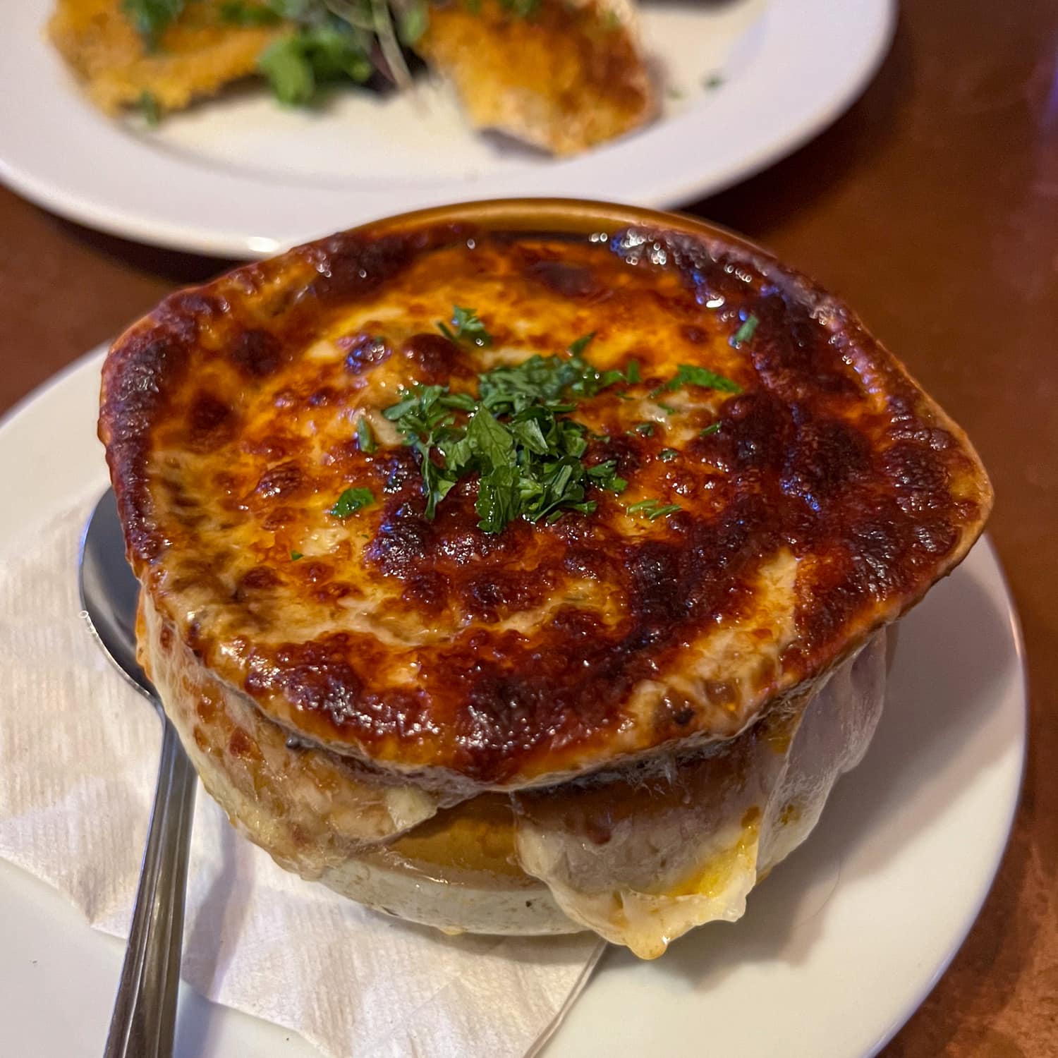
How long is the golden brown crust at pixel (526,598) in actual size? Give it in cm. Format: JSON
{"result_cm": 13}
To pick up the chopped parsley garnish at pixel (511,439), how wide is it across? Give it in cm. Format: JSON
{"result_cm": 3}
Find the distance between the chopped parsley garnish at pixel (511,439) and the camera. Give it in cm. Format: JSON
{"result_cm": 24}
